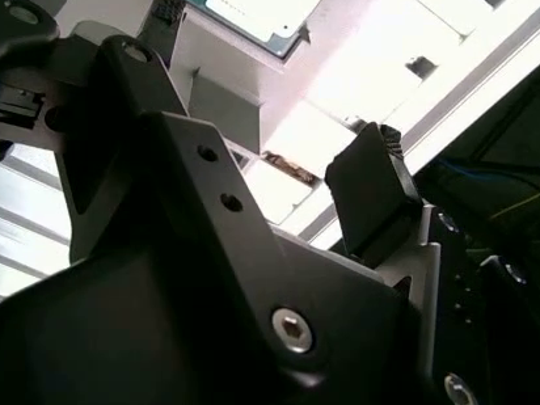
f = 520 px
For point x=481, y=159 and point x=55, y=8, how much farther from the camera is the first? Report lengths in feet. Round it. 3 feet more distance.
How long would a straight line from point x=530, y=142 to point x=418, y=11 be? Report lengths in feet. Round it. Close to 4 feet.
So which is further, point x=418, y=11 or point x=496, y=249? It's point x=496, y=249.
For point x=480, y=151 and point x=219, y=245, how much farther from the camera is the first? Report lengths in feet. Round it. That's about 4 feet.
i need the depth for point x=530, y=142
Report lengths in feet. Round it. Depth: 4 feet.
Estimate the real-world distance between point x=55, y=8 and point x=496, y=249. Report lengths in feet. Round it. roughly 5 feet
